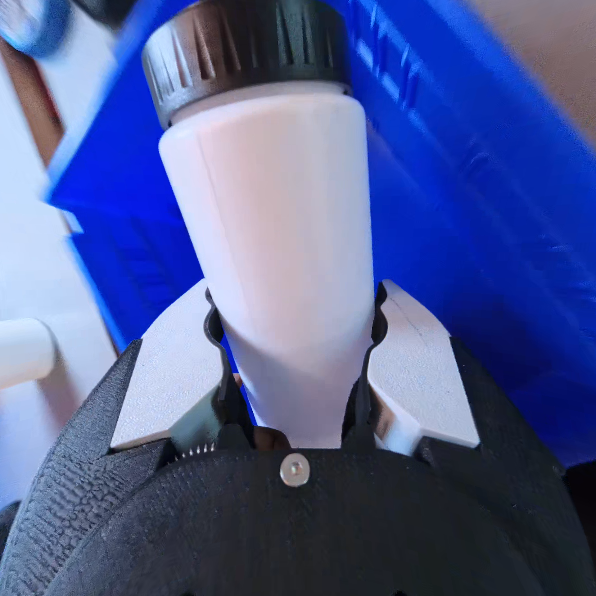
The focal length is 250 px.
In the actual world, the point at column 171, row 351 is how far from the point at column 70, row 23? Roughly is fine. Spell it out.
forty-three centimetres

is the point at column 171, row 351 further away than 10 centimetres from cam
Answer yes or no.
no

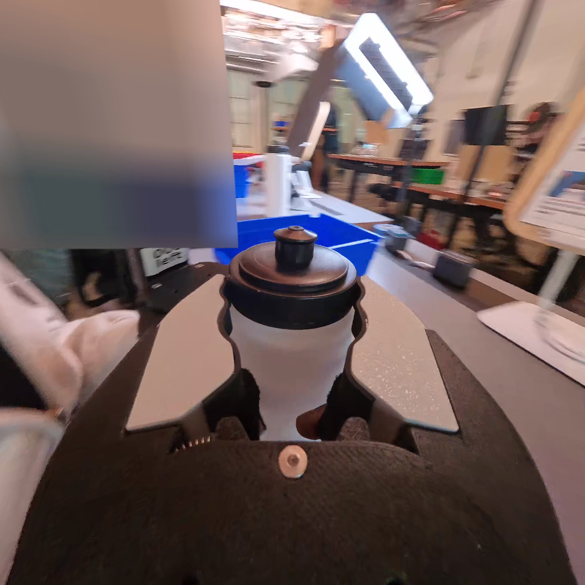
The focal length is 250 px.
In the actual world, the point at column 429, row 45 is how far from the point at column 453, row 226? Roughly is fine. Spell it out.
five hundred nineteen centimetres

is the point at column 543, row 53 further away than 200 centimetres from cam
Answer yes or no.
yes

